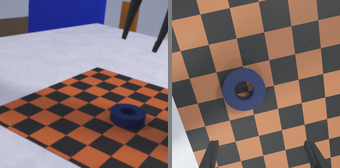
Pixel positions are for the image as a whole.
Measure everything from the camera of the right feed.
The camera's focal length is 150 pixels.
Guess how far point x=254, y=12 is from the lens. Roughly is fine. About 0.23 meters from the camera.
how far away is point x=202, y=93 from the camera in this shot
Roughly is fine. It's roughly 0.25 meters from the lens.
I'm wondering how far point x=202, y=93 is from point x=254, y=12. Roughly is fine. Around 0.15 meters.
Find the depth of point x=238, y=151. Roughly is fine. I'd estimate 0.28 meters.
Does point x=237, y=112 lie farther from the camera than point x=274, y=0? yes
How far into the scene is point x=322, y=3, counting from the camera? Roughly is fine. Close to 0.24 meters.
